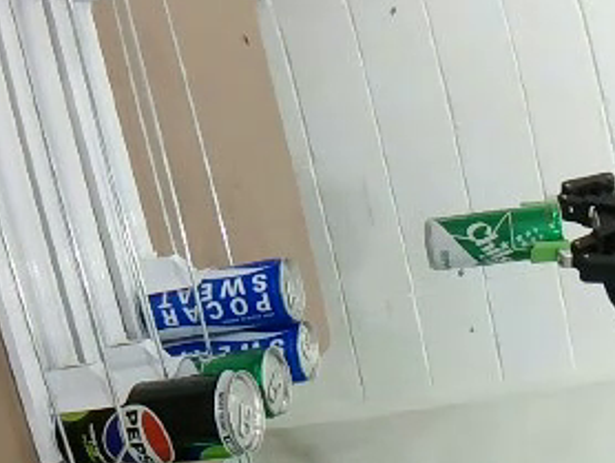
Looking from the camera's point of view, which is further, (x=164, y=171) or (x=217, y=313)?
(x=164, y=171)

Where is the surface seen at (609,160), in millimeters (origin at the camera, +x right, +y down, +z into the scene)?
(745, -191, 1894)

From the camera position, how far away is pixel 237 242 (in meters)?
0.903

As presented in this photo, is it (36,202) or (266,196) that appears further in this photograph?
(266,196)

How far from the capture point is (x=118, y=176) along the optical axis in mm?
670

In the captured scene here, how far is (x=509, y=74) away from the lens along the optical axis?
6.354 feet

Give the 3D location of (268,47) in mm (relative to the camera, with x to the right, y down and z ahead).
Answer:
(-98, -495, 2118)

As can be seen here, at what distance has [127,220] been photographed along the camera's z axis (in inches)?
26.34

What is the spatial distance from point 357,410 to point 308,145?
2.409 feet

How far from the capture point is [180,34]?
2.839 feet

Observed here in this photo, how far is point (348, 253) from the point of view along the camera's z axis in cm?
214.1

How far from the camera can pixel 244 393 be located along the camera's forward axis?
0.496 metres

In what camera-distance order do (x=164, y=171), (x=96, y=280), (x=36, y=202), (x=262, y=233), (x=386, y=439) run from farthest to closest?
(x=386, y=439) > (x=262, y=233) > (x=164, y=171) > (x=96, y=280) > (x=36, y=202)

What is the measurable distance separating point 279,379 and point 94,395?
5.28 inches

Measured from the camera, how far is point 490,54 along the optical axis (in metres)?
1.944

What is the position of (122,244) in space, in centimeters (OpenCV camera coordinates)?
(-15.3, 0.9, 65.4)

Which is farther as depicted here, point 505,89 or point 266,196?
point 505,89

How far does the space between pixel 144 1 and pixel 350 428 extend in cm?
160.9

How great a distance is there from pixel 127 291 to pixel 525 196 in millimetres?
1502

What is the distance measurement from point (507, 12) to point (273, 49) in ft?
2.039

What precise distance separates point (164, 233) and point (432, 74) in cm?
138.5

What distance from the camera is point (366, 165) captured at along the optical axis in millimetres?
2085

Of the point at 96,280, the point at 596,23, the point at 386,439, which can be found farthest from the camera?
the point at 386,439
